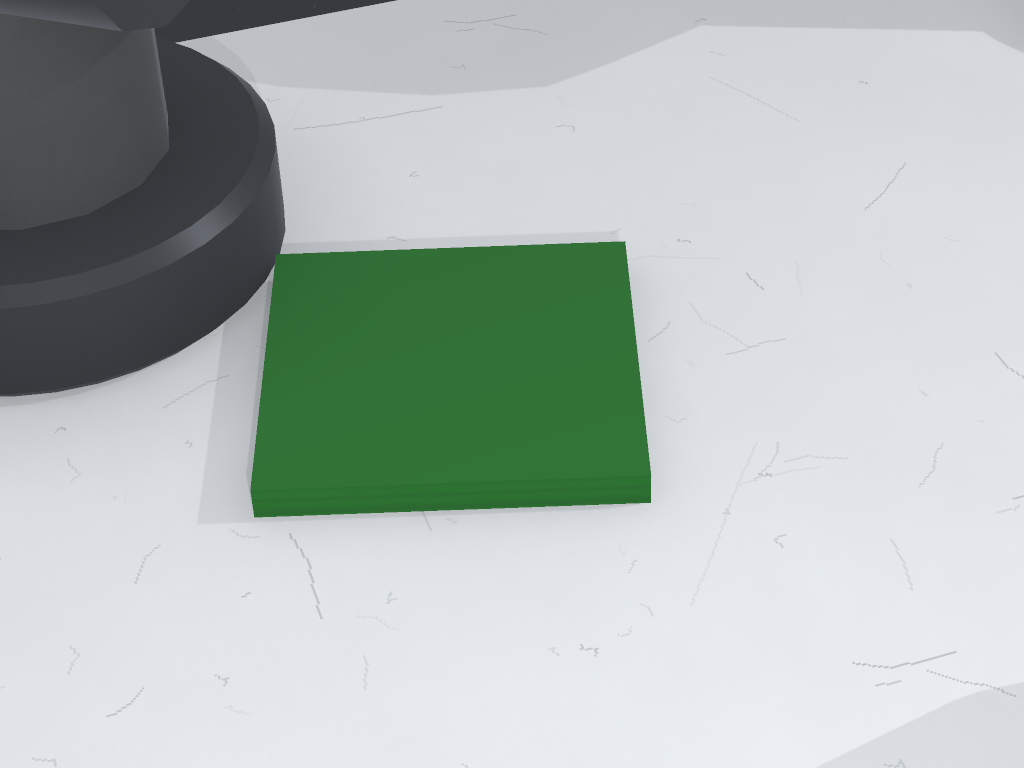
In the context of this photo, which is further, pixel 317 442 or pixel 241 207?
pixel 241 207

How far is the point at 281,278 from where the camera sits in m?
0.558

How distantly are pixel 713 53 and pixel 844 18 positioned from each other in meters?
0.048

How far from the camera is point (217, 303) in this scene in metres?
0.547

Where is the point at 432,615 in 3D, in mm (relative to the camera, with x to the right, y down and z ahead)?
(-18, 52, 473)

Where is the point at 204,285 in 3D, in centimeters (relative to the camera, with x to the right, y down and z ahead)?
(-7.9, -2.5, 54.0)

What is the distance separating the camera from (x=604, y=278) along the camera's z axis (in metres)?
0.554

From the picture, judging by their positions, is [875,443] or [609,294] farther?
[609,294]

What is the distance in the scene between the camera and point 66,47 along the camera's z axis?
1.671ft

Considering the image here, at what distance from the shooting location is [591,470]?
0.496 m

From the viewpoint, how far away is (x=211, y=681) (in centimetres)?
45.9

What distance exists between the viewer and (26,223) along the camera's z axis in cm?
53.3

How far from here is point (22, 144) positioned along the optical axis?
0.519m

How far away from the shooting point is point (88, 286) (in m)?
0.518

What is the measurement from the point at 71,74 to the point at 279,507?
0.119 meters

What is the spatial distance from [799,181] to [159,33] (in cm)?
148.3

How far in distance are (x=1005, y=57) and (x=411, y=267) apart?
0.214 m

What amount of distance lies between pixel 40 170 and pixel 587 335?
144mm

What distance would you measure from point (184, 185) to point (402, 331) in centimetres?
6.9

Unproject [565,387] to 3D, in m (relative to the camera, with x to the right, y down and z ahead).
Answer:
(0.013, 0.001, 0.520)
